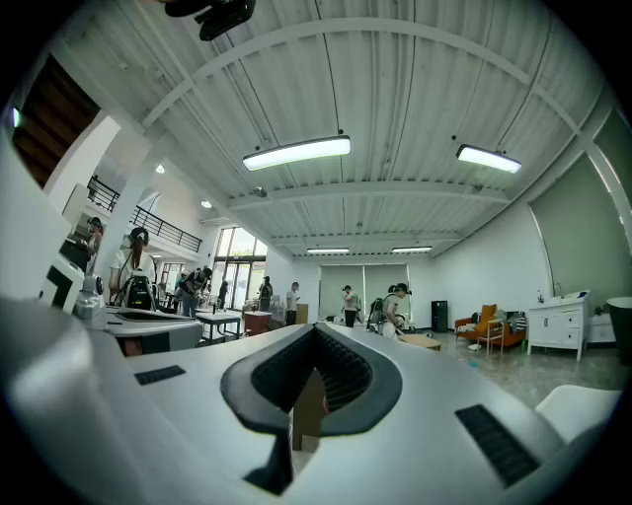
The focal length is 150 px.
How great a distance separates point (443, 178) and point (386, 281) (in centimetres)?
433.5

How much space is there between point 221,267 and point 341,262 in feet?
18.72

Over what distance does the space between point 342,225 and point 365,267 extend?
2.79 m

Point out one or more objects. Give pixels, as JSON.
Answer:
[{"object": "brown cabinet", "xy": [308, 405]}]

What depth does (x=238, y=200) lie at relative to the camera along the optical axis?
247.0cm

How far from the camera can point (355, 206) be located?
276.9 cm

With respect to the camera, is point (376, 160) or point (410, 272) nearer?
point (376, 160)

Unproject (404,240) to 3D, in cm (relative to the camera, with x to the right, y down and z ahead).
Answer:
(235.9, -31.0, 367.6)

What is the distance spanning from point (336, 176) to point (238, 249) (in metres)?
6.22

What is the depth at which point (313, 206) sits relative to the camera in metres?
2.87

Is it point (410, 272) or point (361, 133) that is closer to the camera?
point (361, 133)

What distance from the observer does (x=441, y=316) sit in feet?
12.62

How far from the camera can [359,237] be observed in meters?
3.90

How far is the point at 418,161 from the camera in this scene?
1.60 m

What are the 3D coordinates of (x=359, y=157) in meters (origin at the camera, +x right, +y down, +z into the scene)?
(0.562, -1.232, 1.714)

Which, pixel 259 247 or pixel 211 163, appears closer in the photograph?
pixel 211 163

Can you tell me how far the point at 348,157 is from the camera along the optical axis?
172.4 centimetres

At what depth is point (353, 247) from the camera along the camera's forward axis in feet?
16.11
